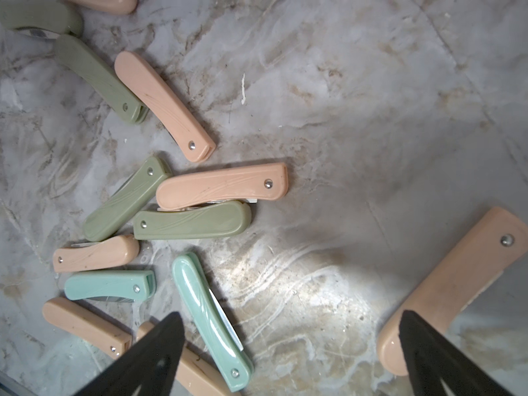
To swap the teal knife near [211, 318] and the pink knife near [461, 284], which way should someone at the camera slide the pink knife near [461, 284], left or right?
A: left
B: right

A

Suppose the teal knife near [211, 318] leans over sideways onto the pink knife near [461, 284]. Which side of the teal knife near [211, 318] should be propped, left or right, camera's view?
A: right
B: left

A

